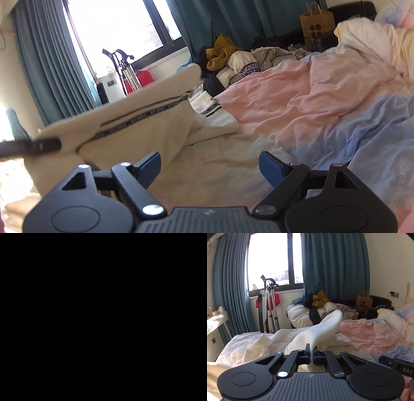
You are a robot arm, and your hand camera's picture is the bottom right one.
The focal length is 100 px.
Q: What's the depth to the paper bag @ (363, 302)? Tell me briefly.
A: Roughly 1.46 m.
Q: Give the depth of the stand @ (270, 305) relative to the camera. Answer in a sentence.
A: The stand @ (270, 305) sits about 1.27 m away.
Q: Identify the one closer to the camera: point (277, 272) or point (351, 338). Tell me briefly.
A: Closer: point (351, 338)
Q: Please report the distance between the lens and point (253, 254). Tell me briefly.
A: 1.17 m or so.
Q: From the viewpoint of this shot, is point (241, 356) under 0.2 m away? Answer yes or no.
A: no
